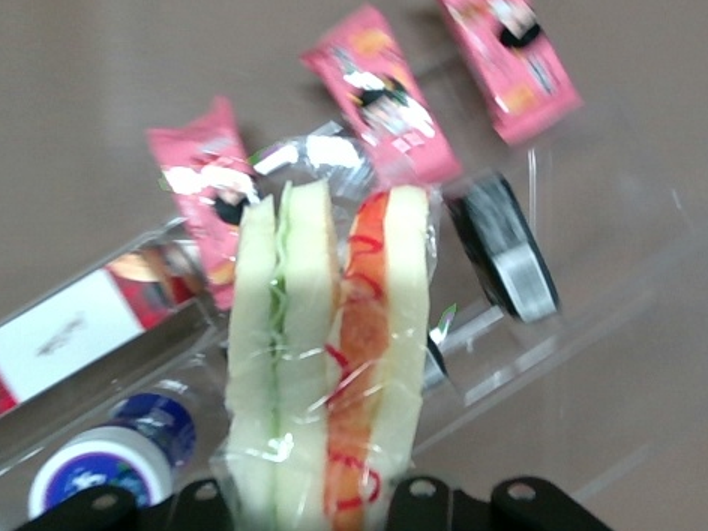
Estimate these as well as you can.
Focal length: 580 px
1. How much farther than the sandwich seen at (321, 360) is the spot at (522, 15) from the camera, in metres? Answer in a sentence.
The spot at (522, 15) sits 0.222 m further back.
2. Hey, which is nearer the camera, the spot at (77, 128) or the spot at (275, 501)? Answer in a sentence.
The spot at (275, 501) is nearer.
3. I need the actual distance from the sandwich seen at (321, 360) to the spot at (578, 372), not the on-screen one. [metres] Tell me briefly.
Around 0.353 m.
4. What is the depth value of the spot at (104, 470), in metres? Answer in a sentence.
I'd estimate 0.250 m.
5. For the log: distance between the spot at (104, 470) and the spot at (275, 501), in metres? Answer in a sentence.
That's roughly 0.167 m.
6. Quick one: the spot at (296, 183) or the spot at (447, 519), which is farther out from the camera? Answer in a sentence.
The spot at (296, 183) is further away.
